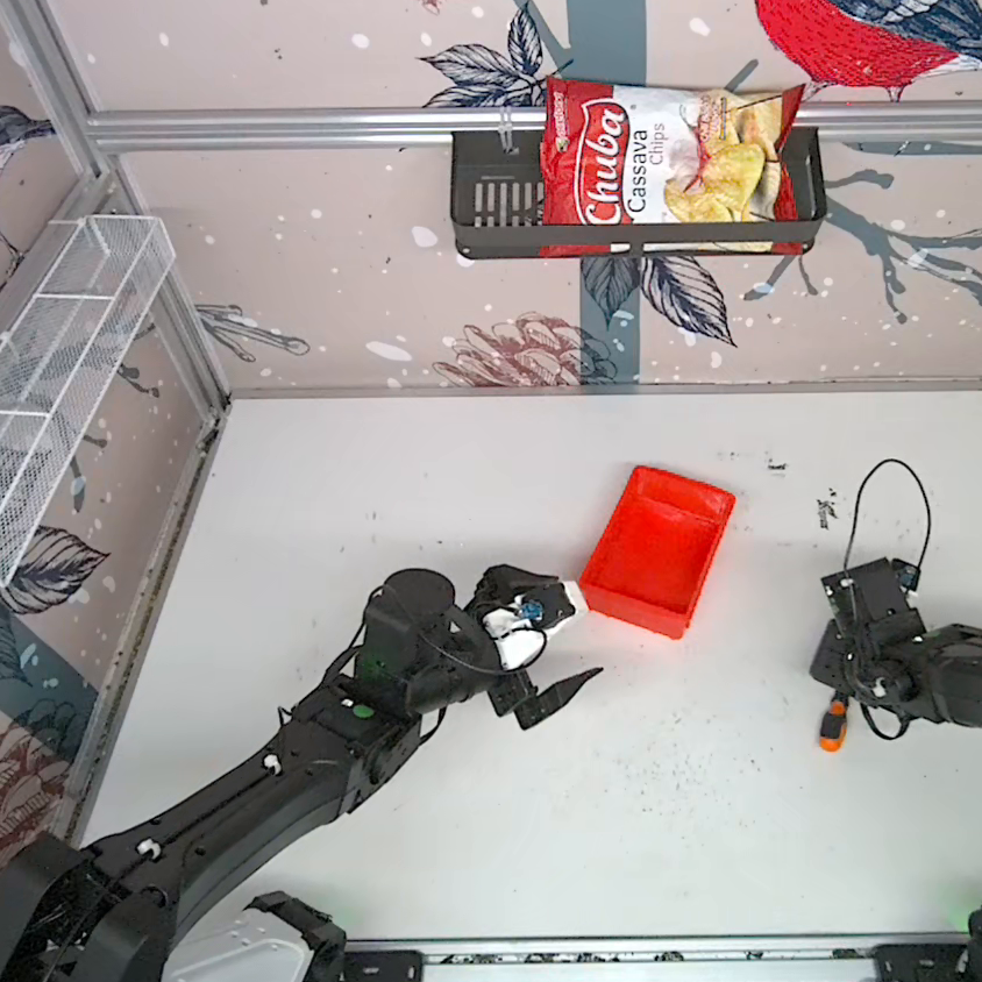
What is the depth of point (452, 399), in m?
1.276
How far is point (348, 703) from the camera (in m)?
0.640
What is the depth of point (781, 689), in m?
0.952
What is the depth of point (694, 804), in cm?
86.3
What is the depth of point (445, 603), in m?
0.655
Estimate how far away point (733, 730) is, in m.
0.912
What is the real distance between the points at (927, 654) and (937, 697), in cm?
3.3
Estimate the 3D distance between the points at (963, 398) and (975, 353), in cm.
6.7
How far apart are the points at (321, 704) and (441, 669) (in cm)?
10.2
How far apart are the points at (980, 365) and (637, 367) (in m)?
0.506
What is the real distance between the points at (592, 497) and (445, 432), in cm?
23.7
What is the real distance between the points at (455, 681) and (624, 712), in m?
0.288
